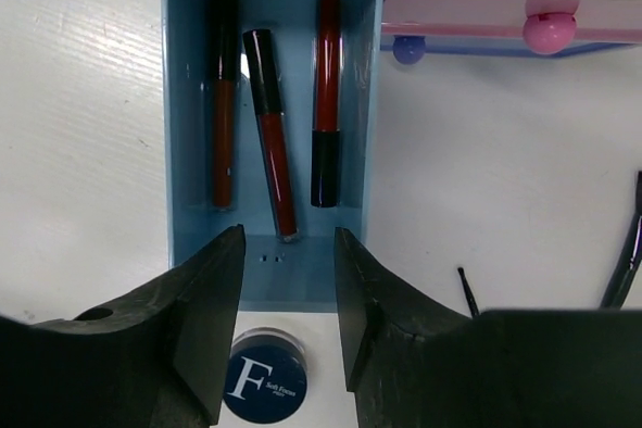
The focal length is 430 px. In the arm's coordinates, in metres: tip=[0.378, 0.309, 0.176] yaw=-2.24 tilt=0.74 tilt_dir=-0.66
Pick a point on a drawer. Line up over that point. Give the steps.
Drawer: at (288, 277)
Where the gripper would land: (294, 205)
Offset right in the image: about -0.002 m
Offset up in the image: about -0.025 m
Image right, in the arm's axes = (cos(yaw), sin(yaw)) = (cos(-2.24), sin(-2.24)) = (-0.620, -0.784)
Image up, in the arm's axes = (-sin(yaw), cos(yaw)) = (0.784, -0.620)
Move = offset right * image right + offset up * image up = -0.002 * (-0.620, -0.784) + (-0.025) * (0.784, -0.620) = (-0.018, 0.017) m
New position = tip + move = (0.378, 0.309) + (-0.018, 0.017) = (0.360, 0.326) m
Length of the move = sqrt((-0.018)^2 + 0.017^2) = 0.025 m
Lined up before moving (within 0.02 m)? 0.025 >= 0.02, so no
